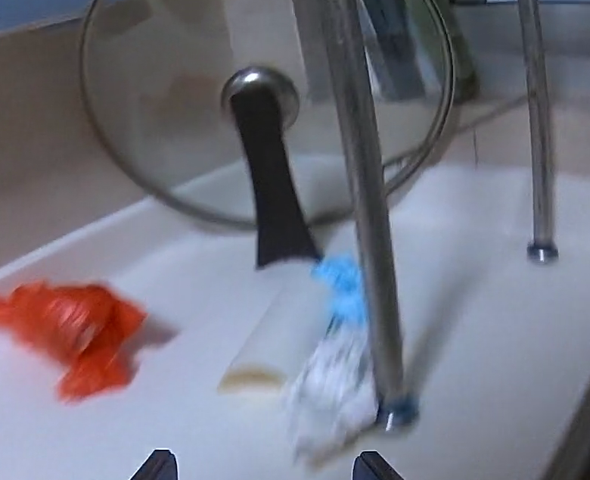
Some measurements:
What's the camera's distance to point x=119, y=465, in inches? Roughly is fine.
11 in
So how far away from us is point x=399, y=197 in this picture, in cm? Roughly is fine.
56 cm
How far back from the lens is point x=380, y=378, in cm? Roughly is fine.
28 cm
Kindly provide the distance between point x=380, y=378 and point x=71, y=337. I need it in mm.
215 mm
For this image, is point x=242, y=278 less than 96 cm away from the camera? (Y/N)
Y
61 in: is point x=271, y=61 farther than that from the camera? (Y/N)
N
